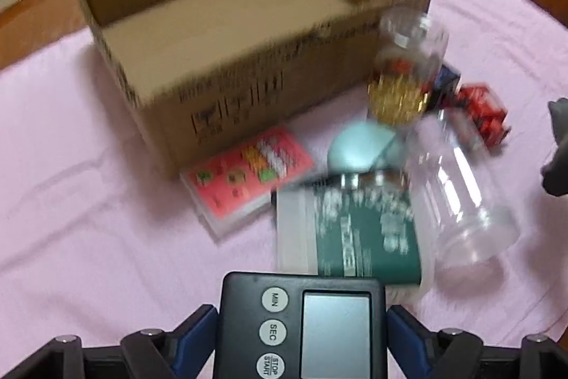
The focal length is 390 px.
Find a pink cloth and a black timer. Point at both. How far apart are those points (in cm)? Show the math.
Pink cloth: at (70, 235), depth ~ 23.7 cm
Black timer: at (291, 335), depth ~ 14.0 cm
Difference across the image ~ 16.1 cm
Depth difference = 23.7 - 14.0 = 9.7 cm
Total distance = sqrt(difference across the image**2 + depth difference**2) = sqrt(16.1**2 + 9.7**2) = 18.8 cm
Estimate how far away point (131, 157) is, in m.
0.270
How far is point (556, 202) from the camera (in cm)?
26.2
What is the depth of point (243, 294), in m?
0.147
